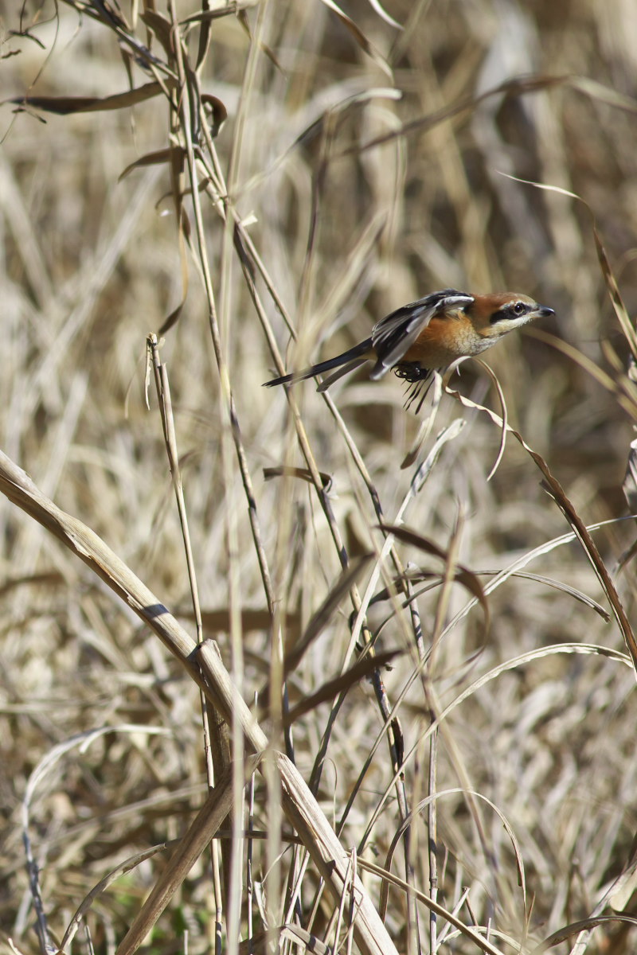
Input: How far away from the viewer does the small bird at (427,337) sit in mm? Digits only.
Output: 821
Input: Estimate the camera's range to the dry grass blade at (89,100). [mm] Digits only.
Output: 884
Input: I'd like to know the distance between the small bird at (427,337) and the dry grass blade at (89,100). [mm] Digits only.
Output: 289
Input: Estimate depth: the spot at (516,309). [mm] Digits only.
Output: 824
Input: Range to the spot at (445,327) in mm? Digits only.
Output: 817
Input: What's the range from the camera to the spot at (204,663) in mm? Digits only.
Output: 765
